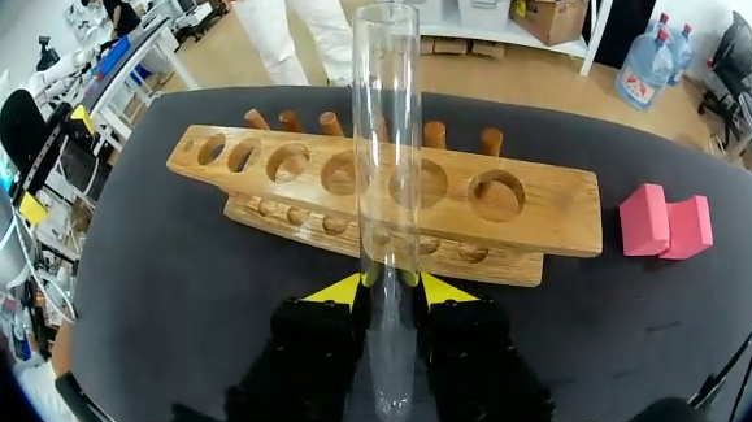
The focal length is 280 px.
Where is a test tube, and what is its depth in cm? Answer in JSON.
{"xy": [385, 87], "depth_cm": 8.3}
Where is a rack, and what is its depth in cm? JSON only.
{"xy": [521, 37], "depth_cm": 118.2}
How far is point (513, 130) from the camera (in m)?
0.209
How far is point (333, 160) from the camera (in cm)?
11.4
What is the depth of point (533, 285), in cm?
14.2
